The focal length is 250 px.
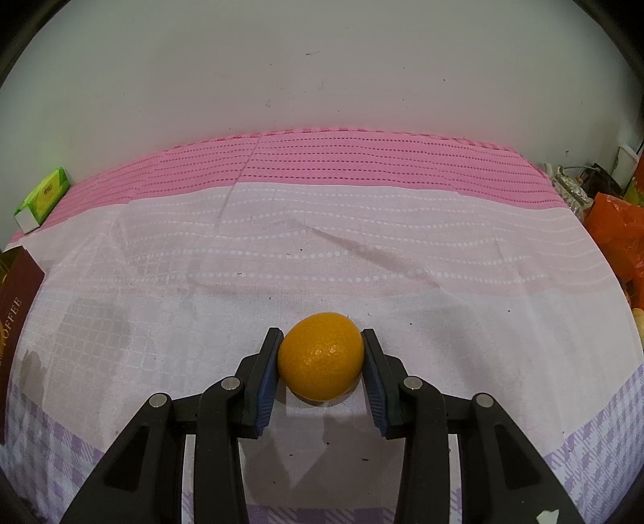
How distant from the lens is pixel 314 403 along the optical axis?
0.106 m

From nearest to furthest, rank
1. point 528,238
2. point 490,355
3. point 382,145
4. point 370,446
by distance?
1. point 370,446
2. point 490,355
3. point 528,238
4. point 382,145

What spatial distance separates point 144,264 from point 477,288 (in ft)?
0.811

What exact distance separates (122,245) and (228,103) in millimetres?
243

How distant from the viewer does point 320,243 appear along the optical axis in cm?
17.1

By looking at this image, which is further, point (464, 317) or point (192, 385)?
point (464, 317)

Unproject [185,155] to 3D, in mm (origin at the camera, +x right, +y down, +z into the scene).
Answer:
(-190, -168, 285)

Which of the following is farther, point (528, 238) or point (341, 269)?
point (528, 238)

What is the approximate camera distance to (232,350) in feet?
0.397

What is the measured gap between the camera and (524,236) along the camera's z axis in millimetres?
182

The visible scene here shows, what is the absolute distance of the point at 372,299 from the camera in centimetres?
14.2

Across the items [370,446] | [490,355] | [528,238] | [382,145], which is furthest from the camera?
[382,145]

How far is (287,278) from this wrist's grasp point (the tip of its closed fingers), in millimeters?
46

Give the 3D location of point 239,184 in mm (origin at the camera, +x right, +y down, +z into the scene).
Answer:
(-79, -88, 224)

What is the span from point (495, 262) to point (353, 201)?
0.130 meters

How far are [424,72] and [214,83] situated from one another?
29.6 cm

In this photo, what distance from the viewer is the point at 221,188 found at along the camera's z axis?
0.221 meters

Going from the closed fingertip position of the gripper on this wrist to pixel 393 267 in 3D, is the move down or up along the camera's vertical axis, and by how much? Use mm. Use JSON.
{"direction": "up", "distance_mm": 41}

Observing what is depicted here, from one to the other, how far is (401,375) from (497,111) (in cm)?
44.2

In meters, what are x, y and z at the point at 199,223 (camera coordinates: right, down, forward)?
(-0.100, -0.042, 0.188)

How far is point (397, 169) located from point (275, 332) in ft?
0.740

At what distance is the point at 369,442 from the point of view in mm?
93

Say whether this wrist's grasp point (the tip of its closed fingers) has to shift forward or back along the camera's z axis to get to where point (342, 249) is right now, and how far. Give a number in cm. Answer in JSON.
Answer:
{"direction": "forward", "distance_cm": 3.8}

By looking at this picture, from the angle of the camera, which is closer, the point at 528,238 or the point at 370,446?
the point at 370,446

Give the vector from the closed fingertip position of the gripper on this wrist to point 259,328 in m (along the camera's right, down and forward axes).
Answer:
(-0.034, -0.007, 0.000)

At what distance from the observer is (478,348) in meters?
0.119

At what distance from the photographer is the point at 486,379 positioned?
4.23 inches
